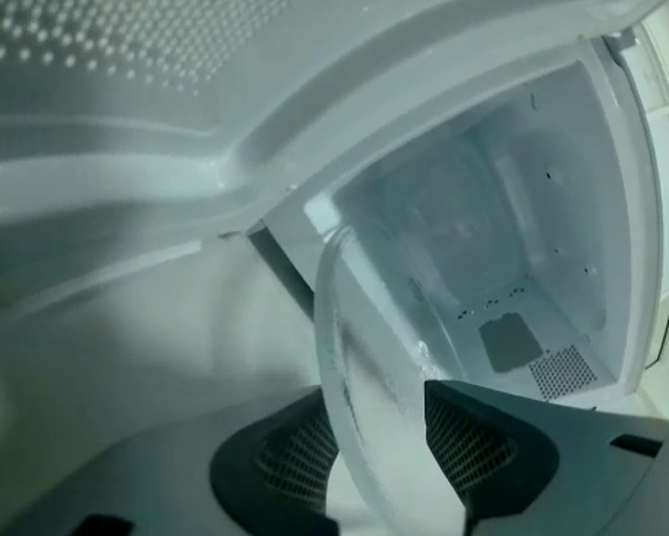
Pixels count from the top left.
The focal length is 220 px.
### Would the spot at pixel (220, 328) be farther from the viewpoint than the spot at pixel (524, 283)?
[a] Yes
[b] No
b

### Estimate the real-world distance between the spot at pixel (223, 324) and the spot at pixel (316, 378).
[a] 2.8 inches
[b] 6.2 inches
a

### How much distance separates the camera from the spot at pixel (252, 243)?
[a] 5.9 inches
[b] 9.4 inches
[c] 14.9 inches
a

